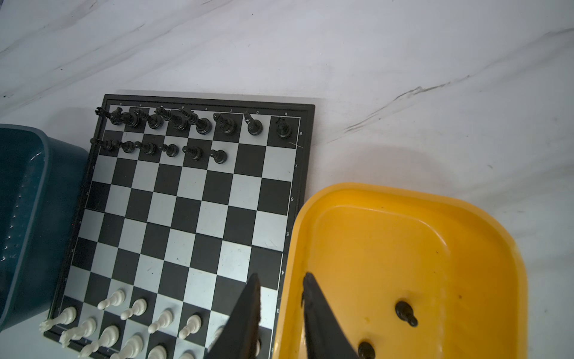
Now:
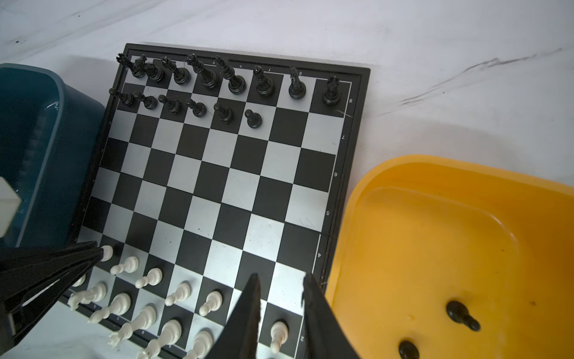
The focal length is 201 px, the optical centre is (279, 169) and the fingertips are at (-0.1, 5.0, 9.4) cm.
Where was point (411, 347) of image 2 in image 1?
[367, 347]
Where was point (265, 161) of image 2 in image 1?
[232, 192]
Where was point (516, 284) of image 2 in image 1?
[449, 281]
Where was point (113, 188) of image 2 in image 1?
[98, 228]
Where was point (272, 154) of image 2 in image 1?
[237, 185]
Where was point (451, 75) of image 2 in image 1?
[385, 103]
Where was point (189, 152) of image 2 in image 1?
[165, 189]
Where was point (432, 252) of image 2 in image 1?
[380, 259]
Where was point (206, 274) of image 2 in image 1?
[186, 300]
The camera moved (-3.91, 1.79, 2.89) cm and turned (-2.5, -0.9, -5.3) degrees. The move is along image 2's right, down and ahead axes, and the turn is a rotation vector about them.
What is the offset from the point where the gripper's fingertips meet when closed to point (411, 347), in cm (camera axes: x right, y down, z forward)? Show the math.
Match in image 1: (367, 347)
Lens distortion: small
With the camera's turn undone = (367, 347) rotated by (2.5, 0.9, 5.3) degrees = (351, 340)
Parallax in x = 351 − 411 = -60 px
Pixels from centre = 351 − 279 = 72 px
Depth = (focal length × move right − pixels from centre × move ahead) ÷ parallax = (201 × (-3.91) − 72 × 2.89) ÷ (-60) = (-785.91 − 208.08) ÷ (-60) = -993.99 ÷ (-60) = 16.6 cm
Right of the camera ≈ 10.9 cm
Down from the camera ≈ 13.8 cm
Offset = (right, down, depth) − fingertips = (10.9, 13.8, 16.6) − (-0.1, 5.0, 9.4) = (11.0, 8.8, 7.2) cm
Between the fingers? no
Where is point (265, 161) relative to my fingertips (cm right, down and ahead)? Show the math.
Match in image 1: (232, 192)
Lens distortion: small
With the camera's turn undone = (232, 192) rotated by (2.5, 0.9, 5.3) degrees = (234, 179)
Parallax in x = 234 − 265 = -31 px
Pixels from centre = 234 − 279 = -45 px
Depth = (focal length × move right − pixels from centre × move ahead) ÷ parallax = (201 × (-3.91) − (-45) × 2.89) ÷ (-31) = (-785.91 − (-130.05)) ÷ (-31) = -655.86 ÷ (-31) = 21.2 cm
Right of the camera = (x − centre x) × depth ÷ focal length = (265 − 279) × 21.2 ÷ 201 = -1.5 cm
Down from the camera = (y − centre y) × depth ÷ focal length = (161 − 169) × 21.2 ÷ 201 = -0.8 cm
Offset = (right, down, depth) − fingertips = (-1.5, -0.8, 21.2) − (-0.1, 5.0, 9.4) = (-1.4, -5.8, 11.8) cm
Between the fingers? no
